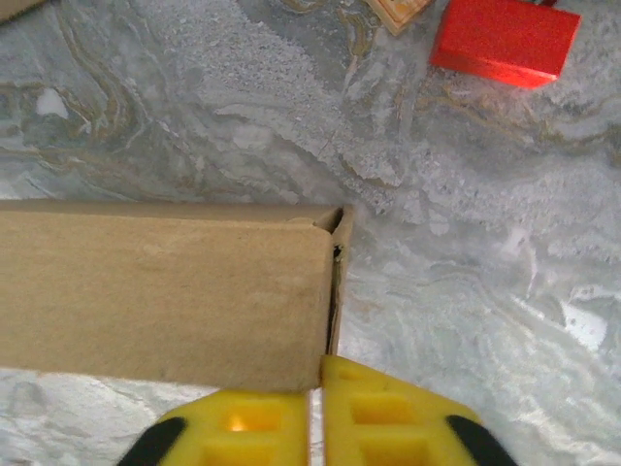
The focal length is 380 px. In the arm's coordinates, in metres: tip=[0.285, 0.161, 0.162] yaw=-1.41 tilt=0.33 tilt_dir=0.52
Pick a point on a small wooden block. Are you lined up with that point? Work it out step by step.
Small wooden block: pixel (395, 14)
Spot straight below the gripper: (342, 258)
Error right in the image ≈ 0.030 m
Error up in the image ≈ 0.135 m
Image right, in the arm's axes = (cos(yaw), sin(yaw)) = (cos(-1.41), sin(-1.41)) = (0.160, -0.987)
Image up, in the arm's axes = (-sin(yaw), cos(yaw)) = (0.987, 0.160)
Move = error right × image right + error up × image up = 0.030 × (0.160, -0.987) + 0.135 × (0.987, 0.160) = (0.138, -0.008) m
New position = tip + move = (0.285, 0.161) + (0.138, -0.008) = (0.423, 0.153) m
Length of the move = √(0.138² + (-0.008)²) = 0.138 m
Lined up (within 0.02 m)? 0.138 ≥ 0.02, so no
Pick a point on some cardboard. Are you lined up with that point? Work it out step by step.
Cardboard: pixel (186, 293)
Spot straight below the gripper: (342, 258)
Error right in the image ≈ -0.028 m
Error up in the image ≈ 0.024 m (as if seen from straight overhead; perspective puts the point's pixel below the landing spot)
Image right, in the arm's axes = (cos(yaw), sin(yaw)) = (cos(-1.41), sin(-1.41)) = (0.160, -0.987)
Image up, in the arm's axes = (-sin(yaw), cos(yaw)) = (0.987, 0.160)
Move = error right × image right + error up × image up = -0.028 × (0.160, -0.987) + 0.024 × (0.987, 0.160) = (0.019, 0.031) m
New position = tip + move = (0.285, 0.161) + (0.019, 0.031) = (0.304, 0.192) m
Length of the move = √(0.019² + 0.031²) = 0.036 m
Lined up (within 0.02 m)? 0.036 ≥ 0.02, so no
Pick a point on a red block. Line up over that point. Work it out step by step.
Red block: pixel (514, 43)
Spot straight below the gripper: (342, 258)
Error right in the image ≈ 0.085 m
Error up in the image ≈ 0.113 m
Image right, in the arm's axes = (cos(yaw), sin(yaw)) = (cos(-1.41), sin(-1.41)) = (0.160, -0.987)
Image up, in the arm's axes = (-sin(yaw), cos(yaw)) = (0.987, 0.160)
Move = error right × image right + error up × image up = 0.085 × (0.160, -0.987) + 0.113 × (0.987, 0.160) = (0.125, -0.066) m
New position = tip + move = (0.285, 0.161) + (0.125, -0.066) = (0.410, 0.095) m
Length of the move = √(0.125² + (-0.066)²) = 0.141 m
Lined up already (within 0.02 m)? 0.141 ≥ 0.02, so no
